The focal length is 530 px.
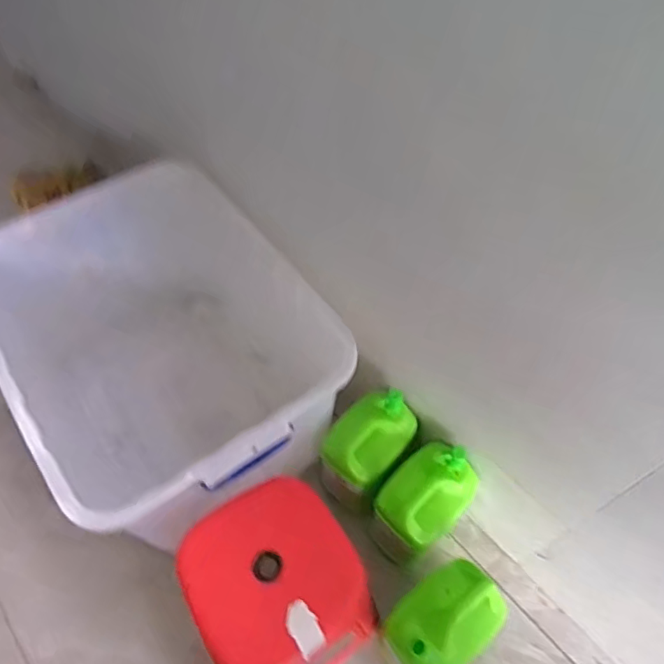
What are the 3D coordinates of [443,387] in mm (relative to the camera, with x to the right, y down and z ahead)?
(219, 109, 1051)

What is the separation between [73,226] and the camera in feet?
4.07

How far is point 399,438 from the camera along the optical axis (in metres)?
1.07

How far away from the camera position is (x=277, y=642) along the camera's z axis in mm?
804

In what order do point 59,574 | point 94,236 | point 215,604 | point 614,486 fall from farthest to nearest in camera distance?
point 94,236 > point 59,574 > point 215,604 > point 614,486

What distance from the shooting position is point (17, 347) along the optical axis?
1225 mm

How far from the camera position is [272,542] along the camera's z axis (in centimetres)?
86.3

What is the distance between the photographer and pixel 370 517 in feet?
3.79

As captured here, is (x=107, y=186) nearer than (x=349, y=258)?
No

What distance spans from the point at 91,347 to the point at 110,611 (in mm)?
605

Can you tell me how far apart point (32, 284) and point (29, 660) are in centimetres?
78.3

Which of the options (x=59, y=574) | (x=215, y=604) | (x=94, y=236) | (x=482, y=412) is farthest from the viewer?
(x=94, y=236)

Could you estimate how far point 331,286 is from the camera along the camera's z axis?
3.513 ft

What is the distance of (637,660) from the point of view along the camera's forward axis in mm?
1012

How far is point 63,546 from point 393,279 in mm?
921

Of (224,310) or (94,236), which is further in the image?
(224,310)

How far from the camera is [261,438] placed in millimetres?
870

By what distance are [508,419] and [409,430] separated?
211mm

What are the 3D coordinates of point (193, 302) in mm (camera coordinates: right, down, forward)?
(-374, -79, 1450)

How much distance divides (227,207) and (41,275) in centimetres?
47.4

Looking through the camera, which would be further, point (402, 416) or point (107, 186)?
point (107, 186)

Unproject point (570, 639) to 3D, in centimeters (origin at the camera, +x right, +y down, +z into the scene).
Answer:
(49.9, 64.4, 111.8)

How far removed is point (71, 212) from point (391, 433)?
87.6cm
